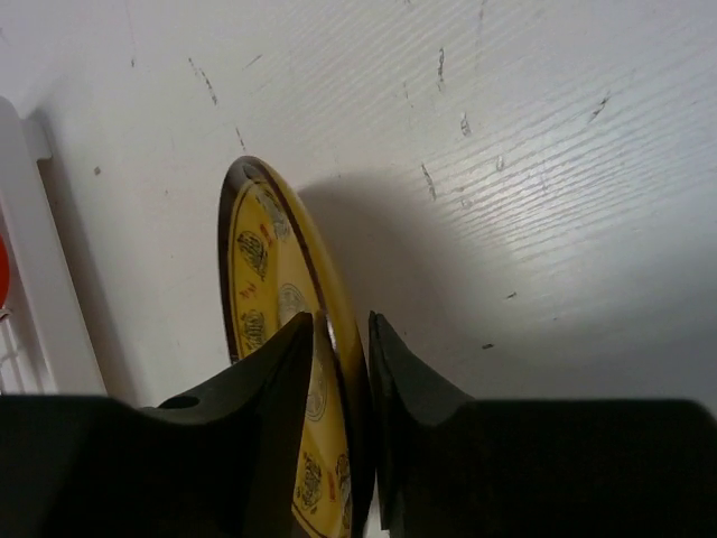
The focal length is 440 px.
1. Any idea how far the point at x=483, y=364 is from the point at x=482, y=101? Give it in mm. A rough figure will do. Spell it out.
One hundred millimetres.
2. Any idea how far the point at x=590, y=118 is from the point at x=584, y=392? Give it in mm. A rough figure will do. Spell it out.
Ninety-four millimetres.
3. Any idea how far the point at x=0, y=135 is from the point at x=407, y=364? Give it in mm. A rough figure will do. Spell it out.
Three hundred eighteen millimetres.
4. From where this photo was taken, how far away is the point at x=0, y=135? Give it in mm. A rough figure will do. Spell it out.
Two hundred seventy-seven millimetres.
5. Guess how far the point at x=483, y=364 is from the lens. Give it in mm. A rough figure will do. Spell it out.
One hundred sixty-nine millimetres.
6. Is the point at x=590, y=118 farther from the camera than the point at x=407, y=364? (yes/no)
Yes.
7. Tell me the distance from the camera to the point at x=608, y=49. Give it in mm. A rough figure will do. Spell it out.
One hundred forty-one millimetres.
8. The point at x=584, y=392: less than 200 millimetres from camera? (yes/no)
Yes.
